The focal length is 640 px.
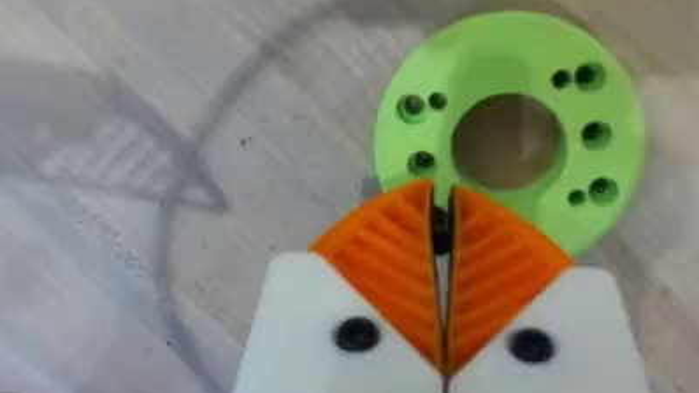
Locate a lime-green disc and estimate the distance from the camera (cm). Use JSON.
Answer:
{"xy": [511, 134], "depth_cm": 22.2}

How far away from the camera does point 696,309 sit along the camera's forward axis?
9.14 inches

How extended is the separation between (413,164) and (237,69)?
0.07m

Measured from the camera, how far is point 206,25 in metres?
0.23

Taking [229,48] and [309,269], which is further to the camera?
[229,48]

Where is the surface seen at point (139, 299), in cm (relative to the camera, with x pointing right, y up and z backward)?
(-8.2, -4.1, -26.8)

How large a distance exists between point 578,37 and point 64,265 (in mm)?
212

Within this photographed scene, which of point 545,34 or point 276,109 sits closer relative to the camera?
point 545,34

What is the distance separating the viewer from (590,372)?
128 millimetres

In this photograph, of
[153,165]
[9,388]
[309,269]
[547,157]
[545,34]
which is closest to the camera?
[309,269]

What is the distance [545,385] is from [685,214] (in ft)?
0.43

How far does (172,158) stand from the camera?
0.817 feet

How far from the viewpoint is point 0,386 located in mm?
291

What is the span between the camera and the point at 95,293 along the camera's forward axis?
27.1cm

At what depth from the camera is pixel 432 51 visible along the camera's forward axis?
0.20 m

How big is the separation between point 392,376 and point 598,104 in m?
0.12

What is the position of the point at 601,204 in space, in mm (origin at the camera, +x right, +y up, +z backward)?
(87, -3, -214)

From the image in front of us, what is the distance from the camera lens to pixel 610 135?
0.661 ft
